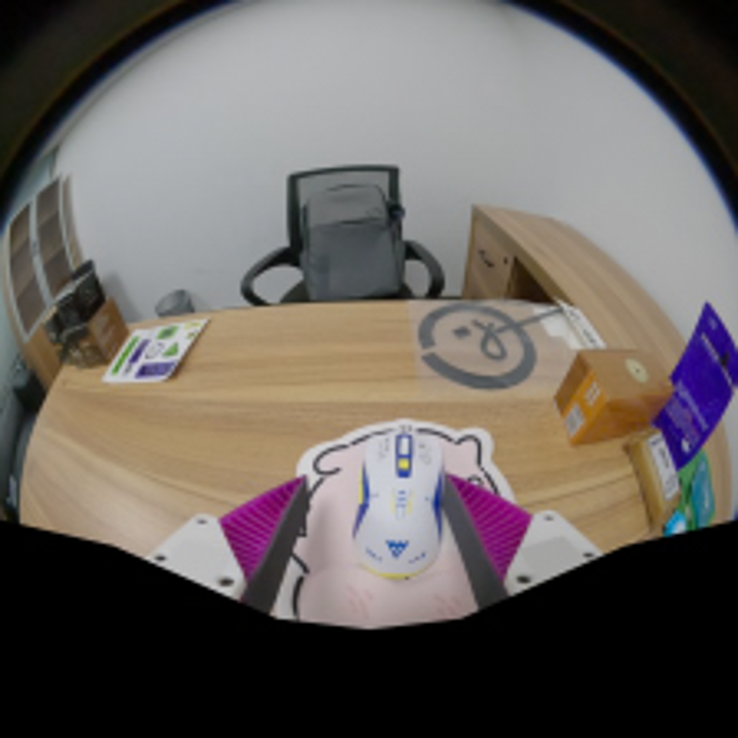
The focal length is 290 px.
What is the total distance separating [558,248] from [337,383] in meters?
0.76

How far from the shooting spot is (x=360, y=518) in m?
0.18

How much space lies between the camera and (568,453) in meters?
0.23

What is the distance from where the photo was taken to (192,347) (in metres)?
0.38

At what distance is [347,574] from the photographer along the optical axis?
165mm

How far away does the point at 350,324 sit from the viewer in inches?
15.34

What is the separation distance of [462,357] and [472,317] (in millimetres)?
84

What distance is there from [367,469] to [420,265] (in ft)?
5.05

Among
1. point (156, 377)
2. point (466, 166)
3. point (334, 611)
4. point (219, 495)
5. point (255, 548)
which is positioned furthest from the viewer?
point (466, 166)

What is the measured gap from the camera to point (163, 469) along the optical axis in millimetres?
233

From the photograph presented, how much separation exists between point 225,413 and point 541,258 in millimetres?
716

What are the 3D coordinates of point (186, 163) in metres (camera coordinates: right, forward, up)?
(-1.026, 1.018, 1.147)

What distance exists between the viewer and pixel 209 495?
21.8cm

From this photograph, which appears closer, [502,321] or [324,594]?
[324,594]

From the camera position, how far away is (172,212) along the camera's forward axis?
4.013 feet

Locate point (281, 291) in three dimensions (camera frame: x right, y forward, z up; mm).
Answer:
(-544, 1688, 474)

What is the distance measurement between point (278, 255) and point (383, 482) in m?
0.95

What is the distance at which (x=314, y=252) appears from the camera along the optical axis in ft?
2.85

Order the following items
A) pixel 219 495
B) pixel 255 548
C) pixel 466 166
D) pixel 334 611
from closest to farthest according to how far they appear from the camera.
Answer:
1. pixel 255 548
2. pixel 334 611
3. pixel 219 495
4. pixel 466 166

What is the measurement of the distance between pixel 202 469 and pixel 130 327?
0.43 metres

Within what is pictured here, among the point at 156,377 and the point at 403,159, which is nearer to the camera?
the point at 156,377

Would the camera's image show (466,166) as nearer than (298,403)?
No

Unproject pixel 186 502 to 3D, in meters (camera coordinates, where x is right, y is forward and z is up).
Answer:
(-0.174, 0.209, -0.128)
